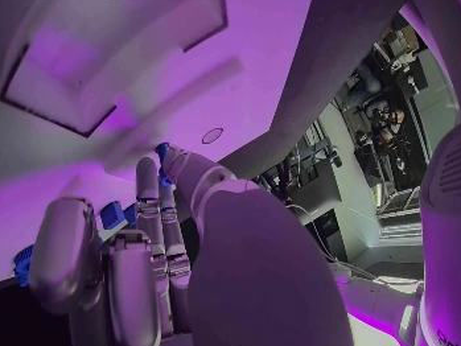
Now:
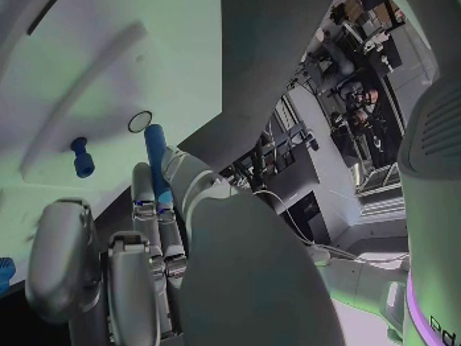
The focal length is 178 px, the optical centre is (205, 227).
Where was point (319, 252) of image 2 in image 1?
[341, 270]
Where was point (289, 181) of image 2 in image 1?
[312, 196]
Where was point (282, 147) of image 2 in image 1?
[306, 161]
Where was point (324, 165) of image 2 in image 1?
[346, 183]
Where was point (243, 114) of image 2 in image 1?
[283, 132]
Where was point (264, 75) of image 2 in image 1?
[308, 102]
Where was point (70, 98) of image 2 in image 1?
[170, 106]
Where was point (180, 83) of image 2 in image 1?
[248, 106]
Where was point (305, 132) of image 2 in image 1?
[330, 149]
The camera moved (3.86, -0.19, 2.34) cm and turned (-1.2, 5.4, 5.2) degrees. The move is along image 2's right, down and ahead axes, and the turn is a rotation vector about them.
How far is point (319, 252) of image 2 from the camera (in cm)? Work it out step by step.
Same point in image 1: (341, 270)
Lens distortion: too large to triangulate
Estimated depth ≈ 40.1 cm
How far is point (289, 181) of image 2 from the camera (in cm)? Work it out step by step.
Same point in image 1: (312, 196)
Lens distortion: too large to triangulate
Estimated depth ≈ 136.9 cm
